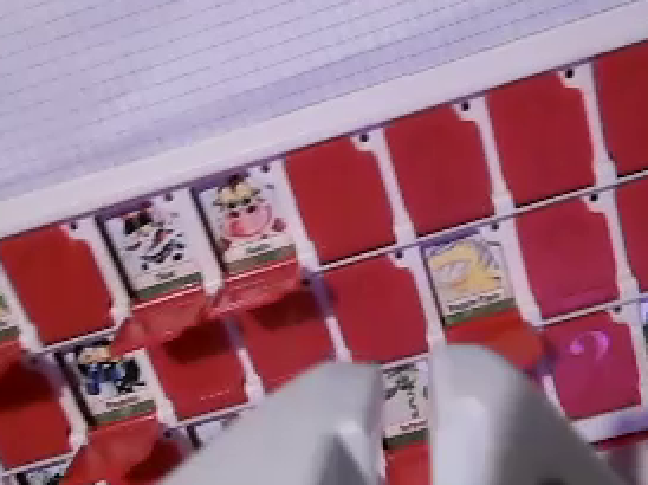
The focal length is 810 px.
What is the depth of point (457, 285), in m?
0.26
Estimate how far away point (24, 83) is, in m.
0.24
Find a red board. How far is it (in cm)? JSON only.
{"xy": [540, 121], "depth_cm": 24.1}
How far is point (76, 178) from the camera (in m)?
0.25
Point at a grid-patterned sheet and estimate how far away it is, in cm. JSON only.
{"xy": [188, 27], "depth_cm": 23.1}
